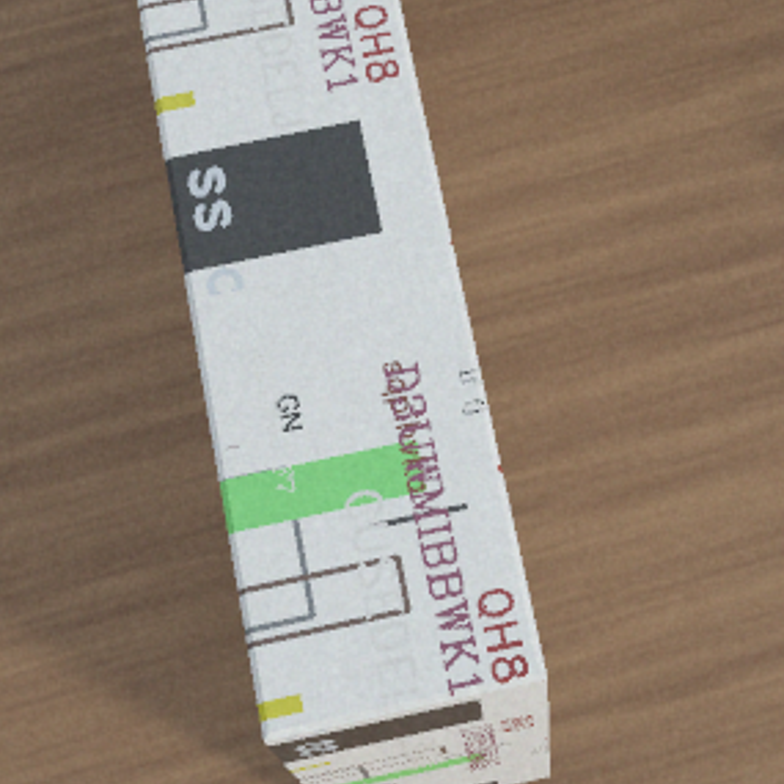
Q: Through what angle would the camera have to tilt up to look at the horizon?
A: 73°
